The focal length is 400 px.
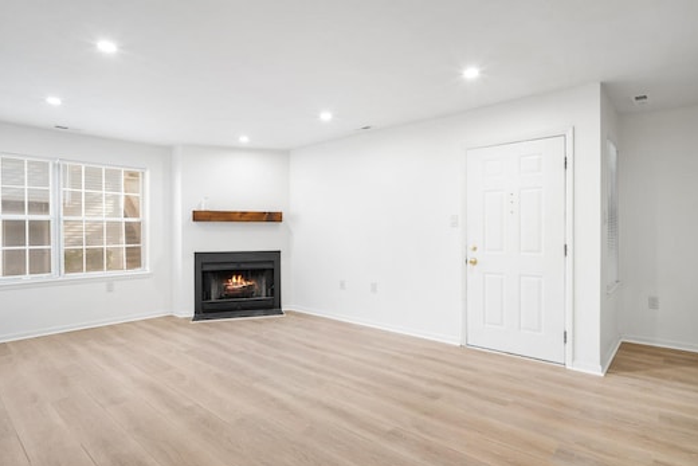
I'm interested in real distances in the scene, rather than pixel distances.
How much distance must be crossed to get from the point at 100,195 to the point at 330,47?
14.3 ft

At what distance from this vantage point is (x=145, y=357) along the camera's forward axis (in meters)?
4.01

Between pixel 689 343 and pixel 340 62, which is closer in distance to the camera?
pixel 340 62

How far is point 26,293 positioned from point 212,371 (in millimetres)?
3015

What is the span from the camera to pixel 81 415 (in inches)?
108

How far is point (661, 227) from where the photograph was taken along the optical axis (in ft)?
13.6

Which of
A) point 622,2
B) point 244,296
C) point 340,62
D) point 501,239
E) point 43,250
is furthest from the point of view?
point 244,296

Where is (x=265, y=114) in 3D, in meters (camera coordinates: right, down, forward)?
(-0.92, -1.30, 4.46)

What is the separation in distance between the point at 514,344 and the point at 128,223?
5.37 m

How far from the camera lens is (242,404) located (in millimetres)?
2883

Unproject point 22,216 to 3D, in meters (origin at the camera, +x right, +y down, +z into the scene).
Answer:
(-3.99, -0.19, 4.97)

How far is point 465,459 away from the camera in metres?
2.13

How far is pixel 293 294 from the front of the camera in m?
6.33

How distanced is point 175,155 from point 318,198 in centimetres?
224

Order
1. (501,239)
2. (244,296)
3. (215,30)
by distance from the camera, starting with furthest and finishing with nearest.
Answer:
(244,296) → (501,239) → (215,30)

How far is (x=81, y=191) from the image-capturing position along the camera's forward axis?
17.8 feet

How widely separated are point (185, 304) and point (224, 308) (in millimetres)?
558

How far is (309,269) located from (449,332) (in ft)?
8.13

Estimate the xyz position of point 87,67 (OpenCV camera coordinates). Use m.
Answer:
(-2.04, -1.29, 3.19)

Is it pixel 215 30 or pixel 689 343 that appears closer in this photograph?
pixel 215 30

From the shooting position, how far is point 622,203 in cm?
434

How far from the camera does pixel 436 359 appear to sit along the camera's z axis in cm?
382

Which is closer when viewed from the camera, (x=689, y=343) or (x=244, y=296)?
(x=689, y=343)
